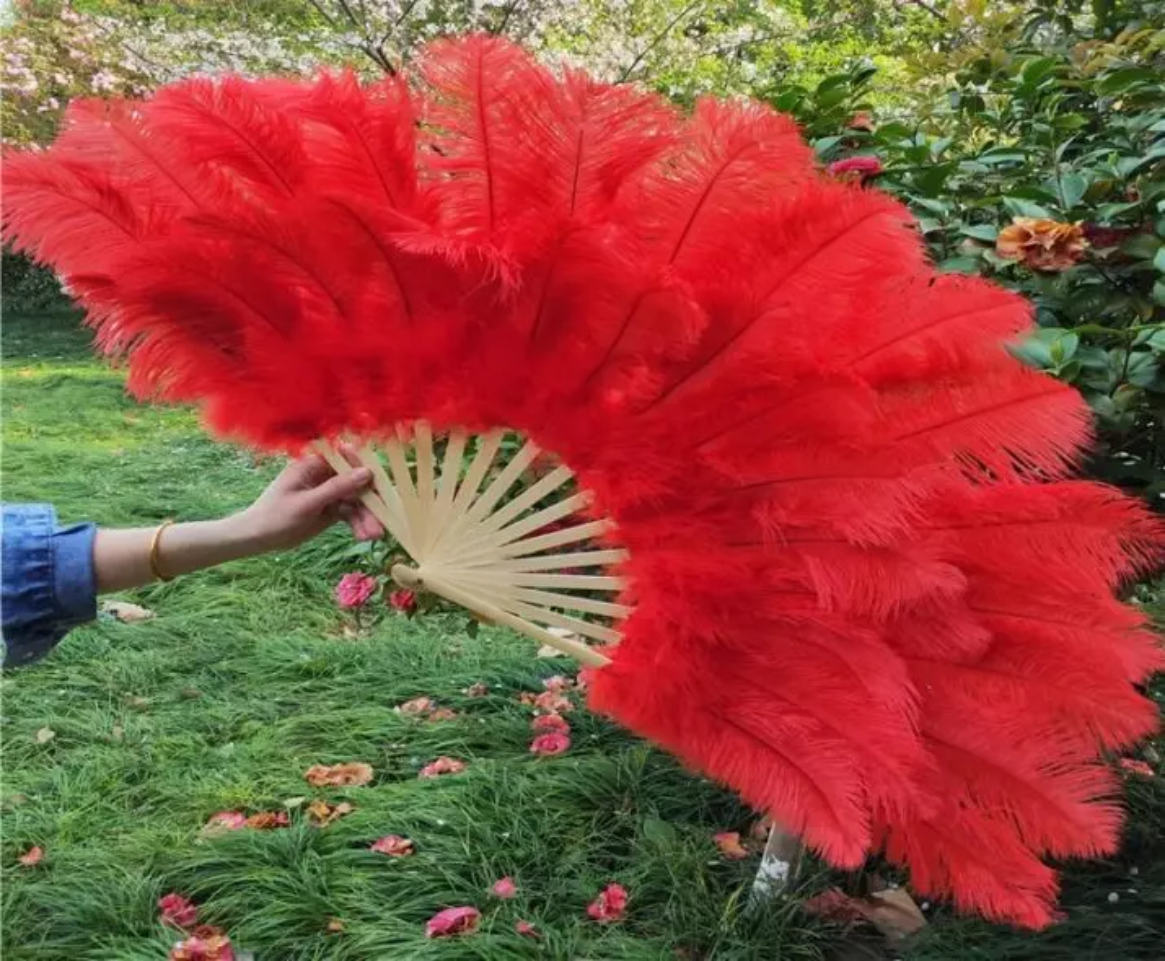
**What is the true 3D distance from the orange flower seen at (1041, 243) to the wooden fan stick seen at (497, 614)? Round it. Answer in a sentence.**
Taking depth into account, the orange flower seen at (1041, 243) and the wooden fan stick seen at (497, 614) are 0.7 m apart.

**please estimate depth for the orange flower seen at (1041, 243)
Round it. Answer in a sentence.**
The distance between the lens and the orange flower seen at (1041, 243) is 1.5 m.

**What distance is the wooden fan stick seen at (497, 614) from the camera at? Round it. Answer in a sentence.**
The wooden fan stick seen at (497, 614) appears at a camera distance of 1.3 m.

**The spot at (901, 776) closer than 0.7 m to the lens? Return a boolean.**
false

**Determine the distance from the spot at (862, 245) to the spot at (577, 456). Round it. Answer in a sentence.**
Going straight from the spot at (862, 245) to the spot at (577, 456) covers 0.3 m.

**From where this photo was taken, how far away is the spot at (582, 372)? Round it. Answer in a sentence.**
In this image, the depth of the spot at (582, 372) is roughly 1.2 m.

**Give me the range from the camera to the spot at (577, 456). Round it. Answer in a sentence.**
The spot at (577, 456) lies at roughly 1.3 m from the camera.

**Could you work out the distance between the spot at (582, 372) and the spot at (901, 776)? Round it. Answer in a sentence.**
The spot at (582, 372) and the spot at (901, 776) sit about 0.4 m from each other.

